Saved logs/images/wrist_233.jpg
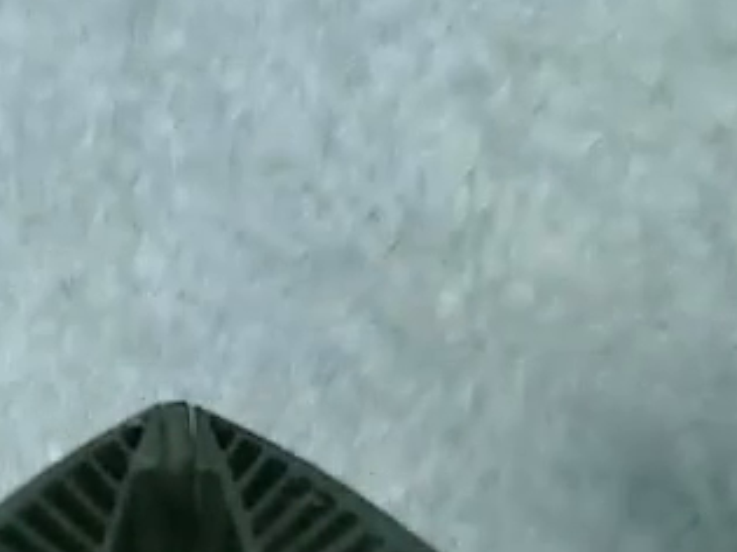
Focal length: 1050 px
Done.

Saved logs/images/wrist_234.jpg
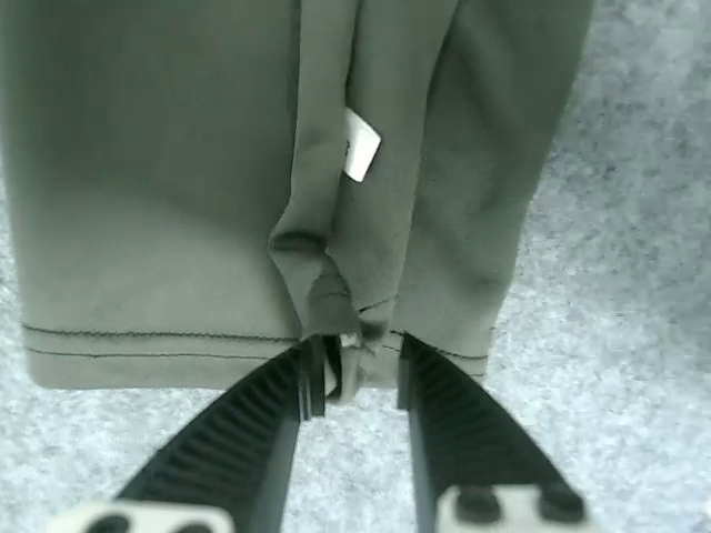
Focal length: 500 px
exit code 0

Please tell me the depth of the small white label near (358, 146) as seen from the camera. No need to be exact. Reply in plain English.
About 14 cm from the camera.
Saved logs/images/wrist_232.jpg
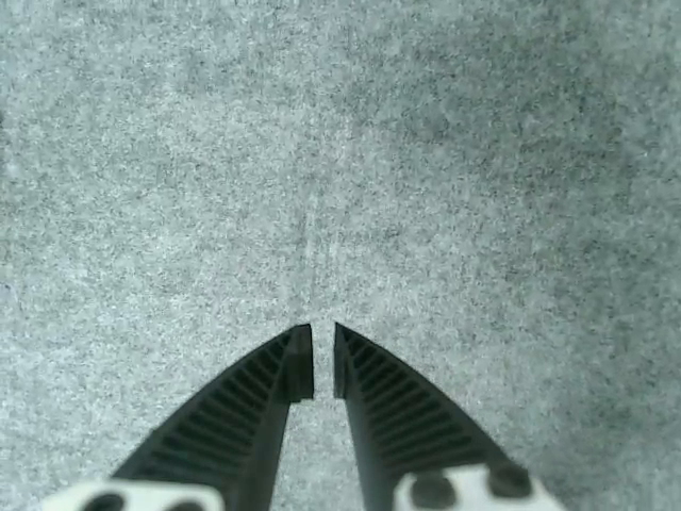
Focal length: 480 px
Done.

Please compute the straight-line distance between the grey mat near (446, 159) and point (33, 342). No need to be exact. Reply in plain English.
Looks like 23 cm.
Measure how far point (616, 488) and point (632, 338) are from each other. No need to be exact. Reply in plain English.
Around 8 cm.
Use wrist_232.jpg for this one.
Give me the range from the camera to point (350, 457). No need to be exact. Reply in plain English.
Roughly 25 cm.
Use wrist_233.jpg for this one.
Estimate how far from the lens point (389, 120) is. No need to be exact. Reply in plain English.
It's about 33 cm away.
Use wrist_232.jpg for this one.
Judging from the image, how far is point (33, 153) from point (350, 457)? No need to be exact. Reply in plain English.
Estimated: 22 cm.
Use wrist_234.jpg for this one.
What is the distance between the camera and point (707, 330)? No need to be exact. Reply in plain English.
18 cm.
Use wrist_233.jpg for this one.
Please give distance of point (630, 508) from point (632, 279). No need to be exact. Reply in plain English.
6 cm
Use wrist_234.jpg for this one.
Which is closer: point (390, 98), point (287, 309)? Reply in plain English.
Closer: point (390, 98)
